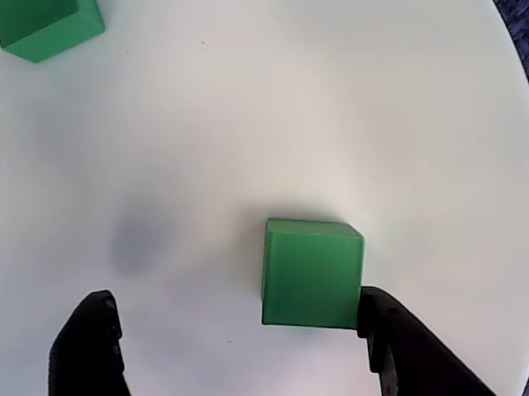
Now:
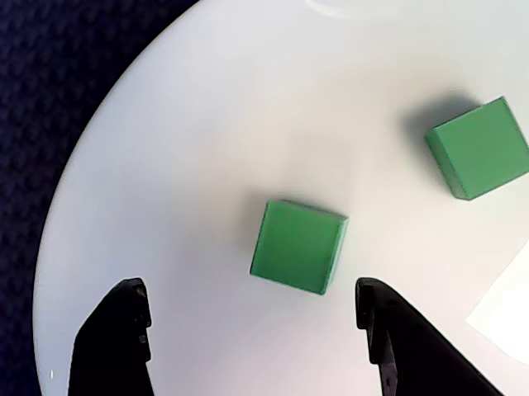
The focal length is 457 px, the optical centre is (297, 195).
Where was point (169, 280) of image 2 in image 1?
out of view
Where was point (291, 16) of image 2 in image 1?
out of view
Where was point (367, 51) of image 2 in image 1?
out of view
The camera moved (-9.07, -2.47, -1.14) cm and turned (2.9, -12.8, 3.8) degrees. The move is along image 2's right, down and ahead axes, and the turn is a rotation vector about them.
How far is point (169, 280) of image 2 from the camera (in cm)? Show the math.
In image 1: out of view, so can't triangulate
Estimated depth ≈ 13.7 cm
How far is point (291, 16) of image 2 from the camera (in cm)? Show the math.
In image 1: out of view, so can't triangulate
Estimated depth ≈ 13.3 cm
